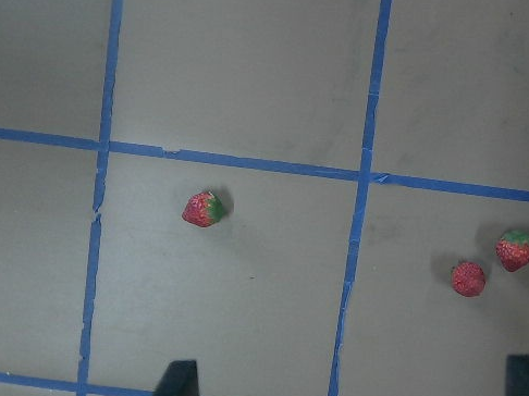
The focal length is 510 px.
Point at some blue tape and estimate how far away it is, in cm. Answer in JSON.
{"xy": [249, 163], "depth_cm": 46.9}
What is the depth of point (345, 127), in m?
0.467
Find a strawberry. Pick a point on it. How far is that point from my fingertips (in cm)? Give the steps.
Where the fingertips would meet: pixel (349, 369), depth ~ 16.0 cm
Strawberry: pixel (516, 245), depth ~ 45.2 cm
Forward = object depth - fingertip depth = 45.2 - 16.0 = 29.2 cm
Right of the fingertips ~ 17.2 cm
Down from the fingertips ~ -0.6 cm
Distance = sqrt(forward**2 + right**2 + down**2) = sqrt(29.2**2 + 17.2**2 + (-0.6)**2) = 33.9 cm
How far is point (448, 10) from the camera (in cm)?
45.8
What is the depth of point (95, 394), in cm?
48.7
